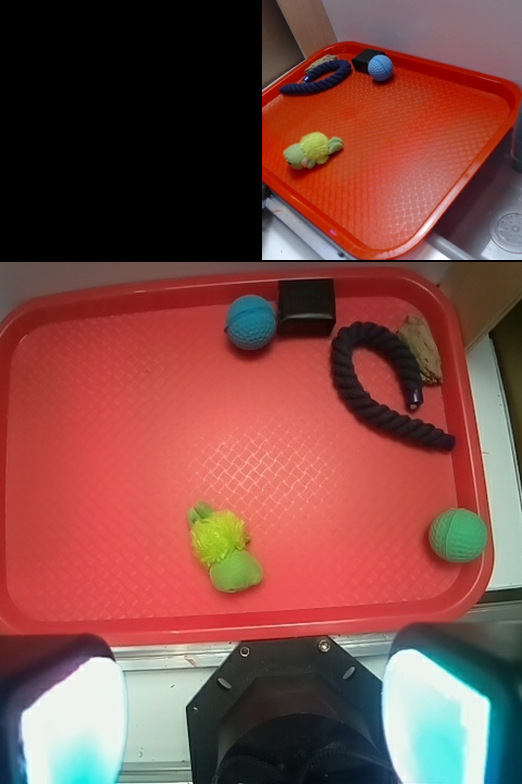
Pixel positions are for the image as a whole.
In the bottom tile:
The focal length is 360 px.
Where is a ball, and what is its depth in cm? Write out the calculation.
Location: (251, 322)
Edges: (250, 295), (250, 350)
Apparent size = 350 - 295 = 55 px
True size: about 4.5 cm
Distance from the camera = focal length * true size / apparent size = 360 * 4.5 / 55 = 29.5 cm
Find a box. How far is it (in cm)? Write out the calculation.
Location: (305, 309)
Edges: (278, 307), (335, 307)
Apparent size = 335 - 278 = 57 px
True size: about 4.9 cm
Distance from the camera = focal length * true size / apparent size = 360 * 4.9 / 57 = 30.9 cm
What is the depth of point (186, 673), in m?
0.287
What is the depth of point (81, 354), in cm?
31.5
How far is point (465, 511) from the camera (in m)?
0.267
